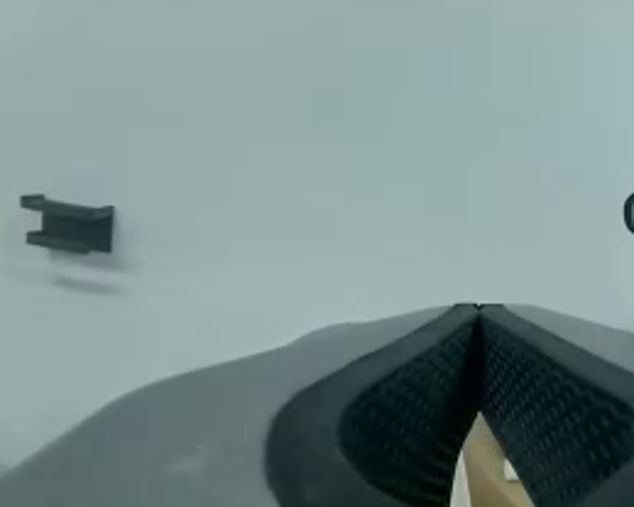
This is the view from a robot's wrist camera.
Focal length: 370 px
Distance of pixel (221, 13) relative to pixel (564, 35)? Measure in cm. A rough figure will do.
91cm.
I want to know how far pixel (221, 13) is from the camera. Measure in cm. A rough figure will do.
72cm.
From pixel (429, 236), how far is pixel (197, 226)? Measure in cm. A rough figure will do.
49cm.
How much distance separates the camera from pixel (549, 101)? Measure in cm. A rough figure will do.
78cm.
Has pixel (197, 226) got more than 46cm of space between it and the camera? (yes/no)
Yes.
